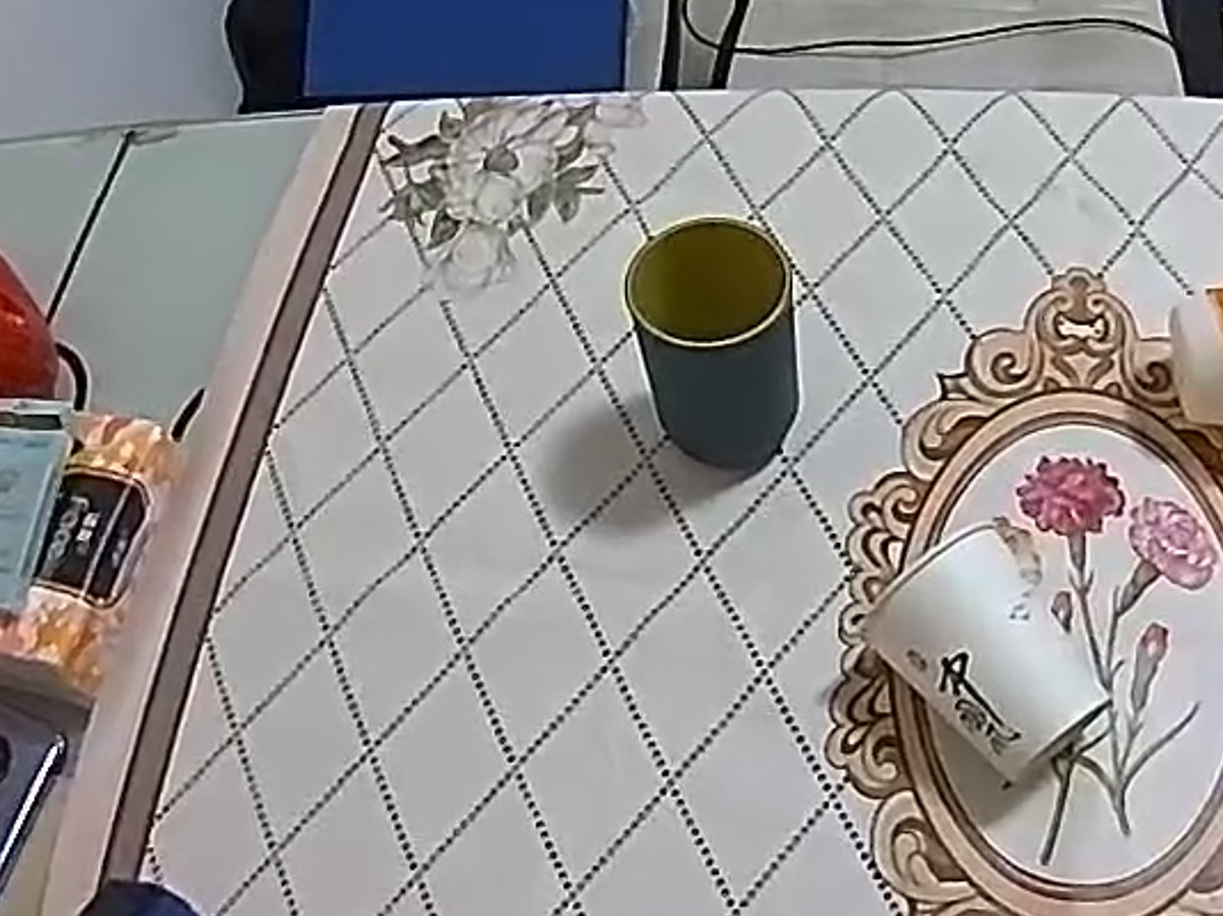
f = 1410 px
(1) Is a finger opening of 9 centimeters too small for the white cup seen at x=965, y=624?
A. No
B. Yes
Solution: A
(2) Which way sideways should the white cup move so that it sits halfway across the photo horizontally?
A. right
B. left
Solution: B
